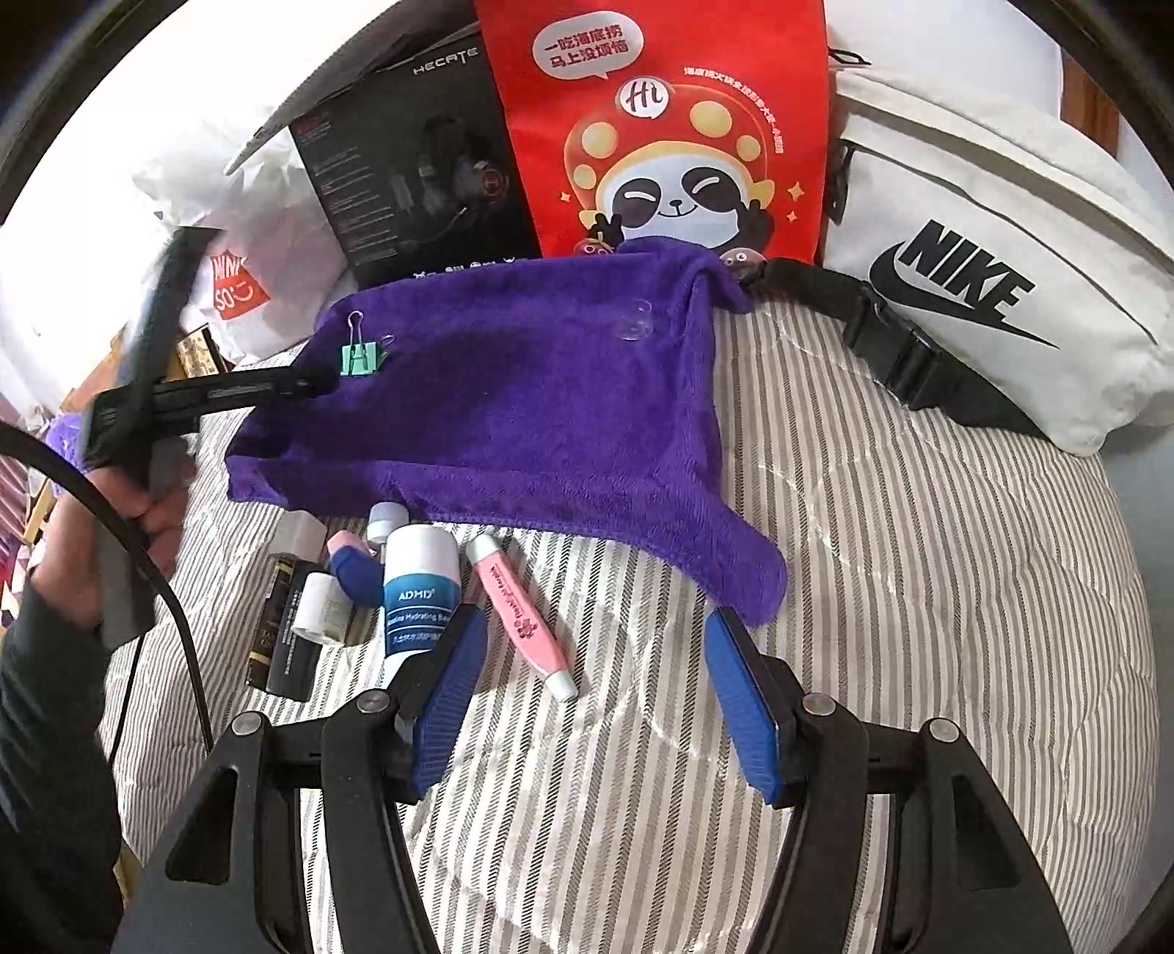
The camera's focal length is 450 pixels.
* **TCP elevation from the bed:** 2 inches
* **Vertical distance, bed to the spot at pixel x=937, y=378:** 1 inch
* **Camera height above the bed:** 7 inches
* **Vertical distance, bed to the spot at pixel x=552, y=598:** 0 inches
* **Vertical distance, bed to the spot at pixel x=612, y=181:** 4 inches
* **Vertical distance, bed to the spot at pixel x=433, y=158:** 5 inches
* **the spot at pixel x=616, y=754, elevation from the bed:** 0 inches
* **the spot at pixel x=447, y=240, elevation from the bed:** 2 inches
